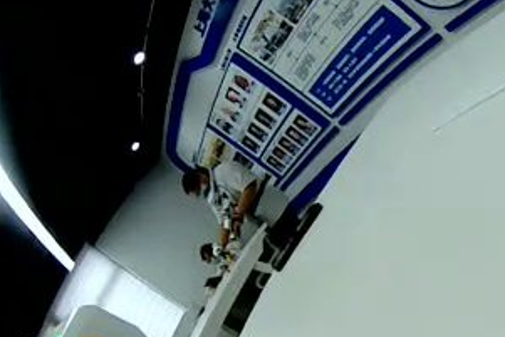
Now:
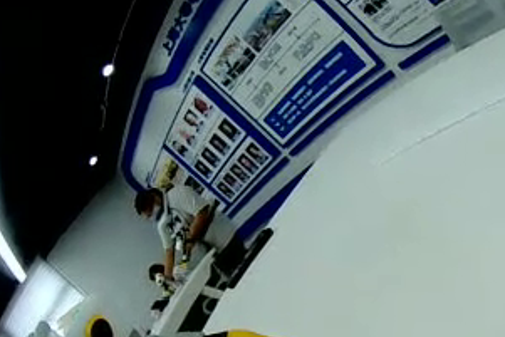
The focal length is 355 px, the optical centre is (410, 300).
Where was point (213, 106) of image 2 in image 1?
[255, 81]
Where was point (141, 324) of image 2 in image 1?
[196, 301]
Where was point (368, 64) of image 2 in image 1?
[413, 28]
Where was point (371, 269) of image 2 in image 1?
[442, 265]
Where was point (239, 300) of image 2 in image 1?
[285, 288]
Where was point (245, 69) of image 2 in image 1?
[284, 42]
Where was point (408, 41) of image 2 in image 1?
[453, 1]
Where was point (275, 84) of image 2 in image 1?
[318, 54]
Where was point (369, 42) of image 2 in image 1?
[412, 5]
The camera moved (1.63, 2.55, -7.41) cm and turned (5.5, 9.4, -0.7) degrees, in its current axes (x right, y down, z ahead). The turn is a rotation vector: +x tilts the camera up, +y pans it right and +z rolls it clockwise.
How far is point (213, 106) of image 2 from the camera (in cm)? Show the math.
Match in image 1: (255, 81)
Lens distortion: too large to triangulate
Depth: about 233.1 cm
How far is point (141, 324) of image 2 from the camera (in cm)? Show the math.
Match in image 1: (196, 301)
Lens distortion: too large to triangulate
Depth: about 329.6 cm
